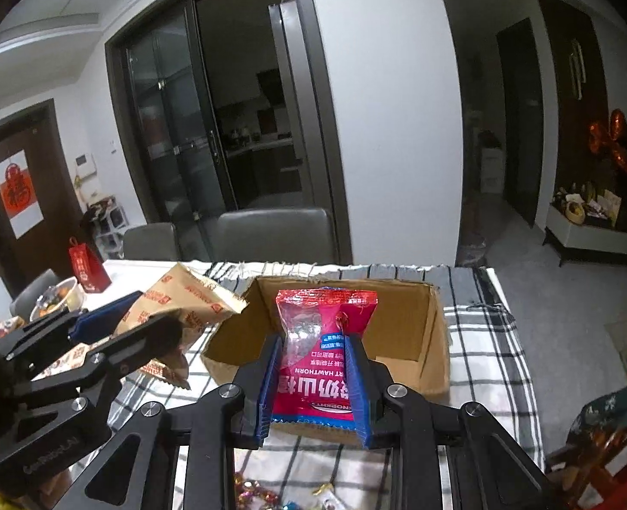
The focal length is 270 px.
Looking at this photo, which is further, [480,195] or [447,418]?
[480,195]

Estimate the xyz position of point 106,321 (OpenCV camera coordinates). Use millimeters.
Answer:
(-124, 38, 119)

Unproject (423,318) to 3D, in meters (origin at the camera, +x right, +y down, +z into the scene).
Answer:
(0.139, 0.078, 0.307)

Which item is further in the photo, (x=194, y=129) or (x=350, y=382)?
(x=194, y=129)

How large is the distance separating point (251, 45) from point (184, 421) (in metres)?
3.952

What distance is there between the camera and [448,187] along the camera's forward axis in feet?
3.796

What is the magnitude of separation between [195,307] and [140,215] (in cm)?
217.5

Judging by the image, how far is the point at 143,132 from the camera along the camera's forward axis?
5.018ft

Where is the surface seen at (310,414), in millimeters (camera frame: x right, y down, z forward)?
(-1, 70, 102)

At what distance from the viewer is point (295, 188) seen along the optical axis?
11.369 ft

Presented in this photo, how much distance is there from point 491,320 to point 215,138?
1.613 meters

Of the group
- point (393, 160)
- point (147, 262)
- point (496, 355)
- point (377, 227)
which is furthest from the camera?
point (377, 227)

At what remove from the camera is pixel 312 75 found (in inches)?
42.69

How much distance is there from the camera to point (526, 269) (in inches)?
59.22

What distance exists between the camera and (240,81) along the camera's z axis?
3.006 m

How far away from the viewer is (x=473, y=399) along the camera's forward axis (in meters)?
0.276

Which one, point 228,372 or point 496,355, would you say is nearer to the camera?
point 228,372

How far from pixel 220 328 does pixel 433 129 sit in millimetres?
1199

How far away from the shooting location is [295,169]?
131.19 inches

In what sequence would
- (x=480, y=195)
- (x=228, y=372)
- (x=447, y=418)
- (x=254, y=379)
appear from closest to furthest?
(x=447, y=418) → (x=254, y=379) → (x=228, y=372) → (x=480, y=195)

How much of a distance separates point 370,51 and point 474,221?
1943 millimetres

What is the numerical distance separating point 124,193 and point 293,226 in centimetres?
186.6

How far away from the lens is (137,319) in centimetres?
12.3
